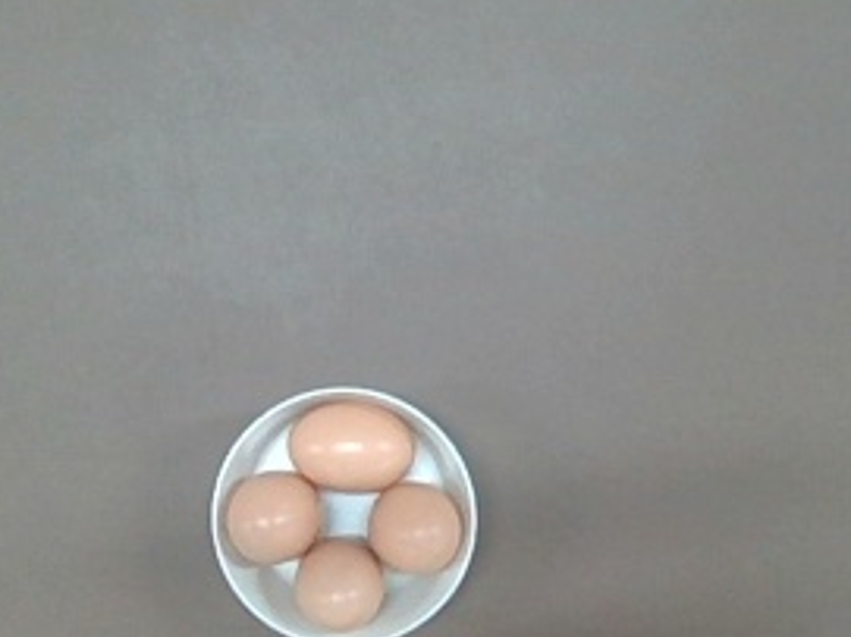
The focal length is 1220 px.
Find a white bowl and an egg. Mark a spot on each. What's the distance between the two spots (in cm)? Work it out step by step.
White bowl: at (265, 588), depth ≈ 56.0 cm
Egg: at (356, 447), depth ≈ 54.5 cm
Gap across the image ≈ 7.7 cm
Depth gap = 56.0 − 54.5 = 1.5 cm
Distance = √(gap across the image² + depth gap²) = √(7.7² + 1.5²) = 7.8 cm
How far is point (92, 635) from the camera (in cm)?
60.5
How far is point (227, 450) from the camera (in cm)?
59.0
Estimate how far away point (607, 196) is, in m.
0.57
